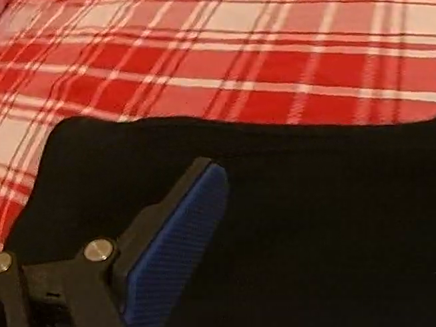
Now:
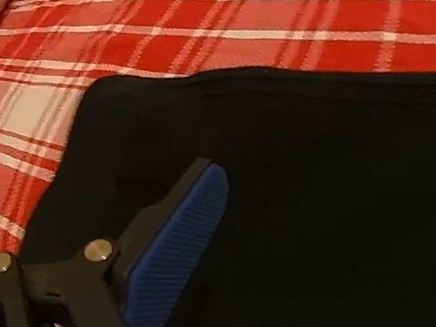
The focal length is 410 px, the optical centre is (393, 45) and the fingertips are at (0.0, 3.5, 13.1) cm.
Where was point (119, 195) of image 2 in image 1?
[81, 224]
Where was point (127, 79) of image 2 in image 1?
[87, 119]
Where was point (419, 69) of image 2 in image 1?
[324, 121]
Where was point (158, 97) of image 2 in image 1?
[113, 137]
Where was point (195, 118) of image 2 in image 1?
[138, 159]
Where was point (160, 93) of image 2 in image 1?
[114, 134]
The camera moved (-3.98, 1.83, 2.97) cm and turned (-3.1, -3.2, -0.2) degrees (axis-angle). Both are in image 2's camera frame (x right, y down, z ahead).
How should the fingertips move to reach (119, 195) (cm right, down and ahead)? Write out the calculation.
Same point in image 1: (81, 224)
Lens distortion: too large to triangulate
Estimated depth ≈ 14.6 cm
Right of the camera ≈ -12.4 cm
Down from the camera ≈ 6.8 cm
From the fingertips = (right, down, depth) - fingertips = (-12.4, 6.8, 14.6) - (0.0, 3.5, 13.1) = (-12.4, 3.3, 1.5) cm
Between the fingers? no
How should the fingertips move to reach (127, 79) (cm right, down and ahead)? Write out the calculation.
Same point in image 1: (87, 119)
Lens distortion: too large to triangulate
Estimated depth ≈ 18.5 cm
Right of the camera ≈ -14.2 cm
Down from the camera ≈ 1.8 cm
From the fingertips = (right, down, depth) - fingertips = (-14.2, 1.8, 18.5) - (0.0, 3.5, 13.1) = (-14.2, -1.7, 5.4) cm
Between the fingers? no
